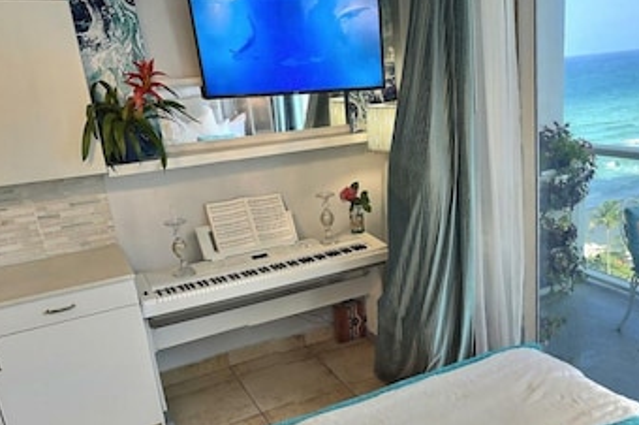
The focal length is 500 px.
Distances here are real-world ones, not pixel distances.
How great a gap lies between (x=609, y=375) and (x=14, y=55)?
2834 millimetres

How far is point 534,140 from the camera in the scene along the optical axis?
203 centimetres

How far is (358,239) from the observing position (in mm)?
2960

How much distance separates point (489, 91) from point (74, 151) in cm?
184

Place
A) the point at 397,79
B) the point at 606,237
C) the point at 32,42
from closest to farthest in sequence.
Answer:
the point at 606,237 < the point at 32,42 < the point at 397,79

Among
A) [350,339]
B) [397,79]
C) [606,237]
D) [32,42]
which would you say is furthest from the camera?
[350,339]

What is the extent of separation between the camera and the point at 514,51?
1.93 metres

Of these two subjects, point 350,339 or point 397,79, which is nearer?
point 397,79

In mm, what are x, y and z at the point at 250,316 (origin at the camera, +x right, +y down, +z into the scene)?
(-345, 566, 2940)

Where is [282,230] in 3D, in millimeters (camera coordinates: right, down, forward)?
(-180, 92, 2963)

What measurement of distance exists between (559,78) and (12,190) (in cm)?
249

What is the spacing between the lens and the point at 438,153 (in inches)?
86.8

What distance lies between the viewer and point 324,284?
10.1ft

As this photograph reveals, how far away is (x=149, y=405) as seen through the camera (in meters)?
2.52

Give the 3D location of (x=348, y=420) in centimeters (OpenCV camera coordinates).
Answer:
(10, 61, 155)

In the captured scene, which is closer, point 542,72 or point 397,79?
point 542,72

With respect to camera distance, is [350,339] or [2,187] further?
[350,339]

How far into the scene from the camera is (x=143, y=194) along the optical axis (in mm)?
2807

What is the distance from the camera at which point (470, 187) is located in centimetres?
215

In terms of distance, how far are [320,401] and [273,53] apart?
181 cm

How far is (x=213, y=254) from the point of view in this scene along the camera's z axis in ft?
9.39

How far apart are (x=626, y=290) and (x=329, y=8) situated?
1.89 meters

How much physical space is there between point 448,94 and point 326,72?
71 cm
